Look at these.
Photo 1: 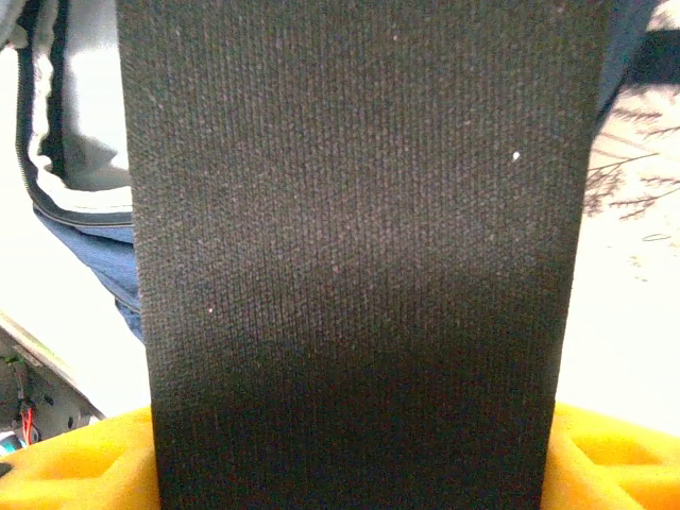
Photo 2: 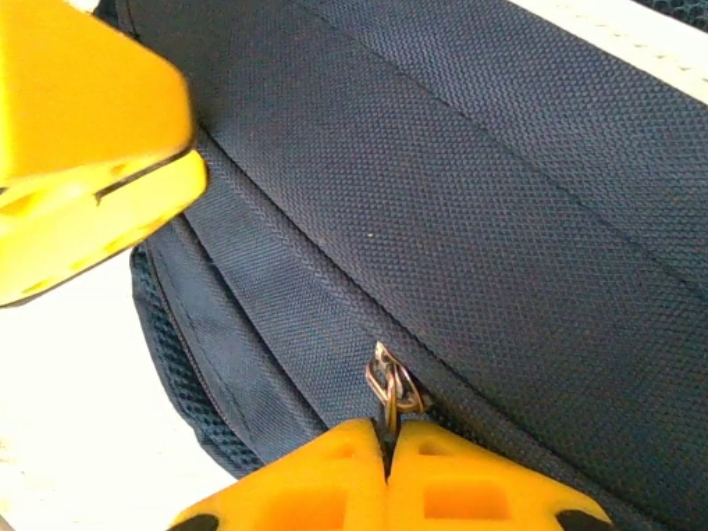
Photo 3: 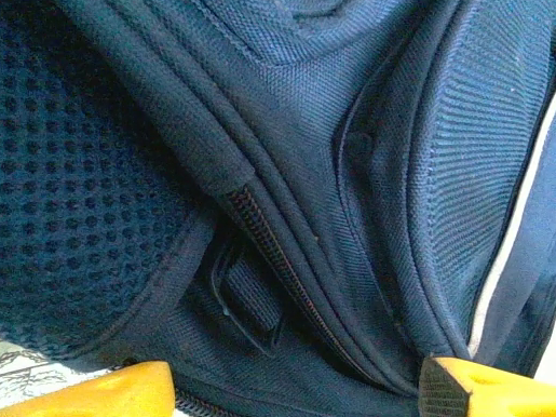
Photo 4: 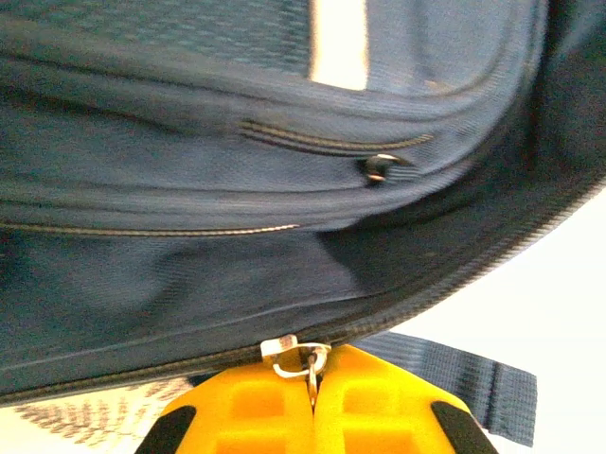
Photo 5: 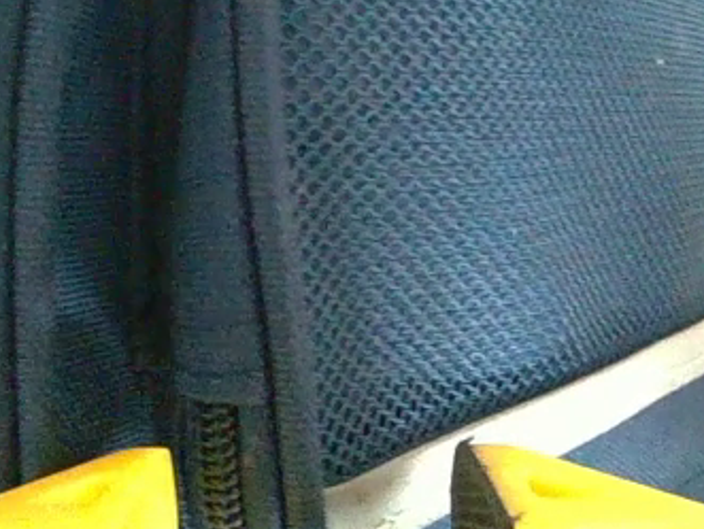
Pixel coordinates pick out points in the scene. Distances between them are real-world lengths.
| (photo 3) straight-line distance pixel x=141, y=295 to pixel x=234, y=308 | 1.1 inches |
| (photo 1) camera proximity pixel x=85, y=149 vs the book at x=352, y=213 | The book at x=352, y=213 |
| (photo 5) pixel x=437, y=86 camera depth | 4.6 inches |
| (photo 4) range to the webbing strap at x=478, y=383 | 5.6 inches |
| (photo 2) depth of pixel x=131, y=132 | 3.7 inches |
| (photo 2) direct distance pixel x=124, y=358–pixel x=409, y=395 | 9.4 inches |
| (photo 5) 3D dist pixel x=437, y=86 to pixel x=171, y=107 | 1.5 inches |
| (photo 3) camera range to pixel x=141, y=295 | 3.2 inches |
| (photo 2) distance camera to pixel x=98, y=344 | 11.9 inches |
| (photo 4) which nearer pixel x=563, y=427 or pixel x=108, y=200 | Pixel x=108, y=200 |
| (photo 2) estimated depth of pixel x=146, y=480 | 11.2 inches |
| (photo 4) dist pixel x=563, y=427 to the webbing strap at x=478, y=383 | 2.0 inches |
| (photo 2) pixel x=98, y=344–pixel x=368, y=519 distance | 10.9 inches |
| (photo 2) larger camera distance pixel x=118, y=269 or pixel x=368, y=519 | Pixel x=118, y=269 |
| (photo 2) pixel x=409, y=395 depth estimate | 3.8 inches |
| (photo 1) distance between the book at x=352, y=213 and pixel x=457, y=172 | 0.6 inches |
